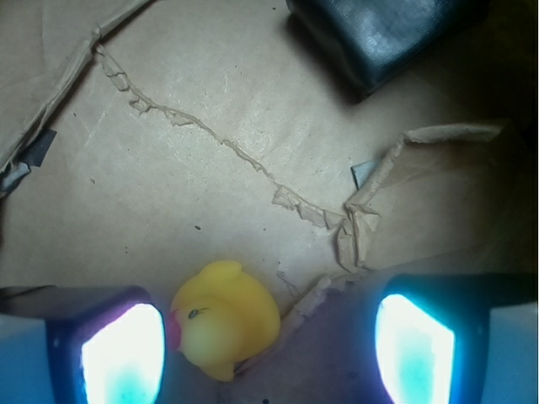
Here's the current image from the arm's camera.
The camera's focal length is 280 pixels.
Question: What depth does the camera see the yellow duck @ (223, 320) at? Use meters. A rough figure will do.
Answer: It's roughly 0.07 meters from the lens.

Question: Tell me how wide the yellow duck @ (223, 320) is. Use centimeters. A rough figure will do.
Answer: It measures about 3 centimeters.

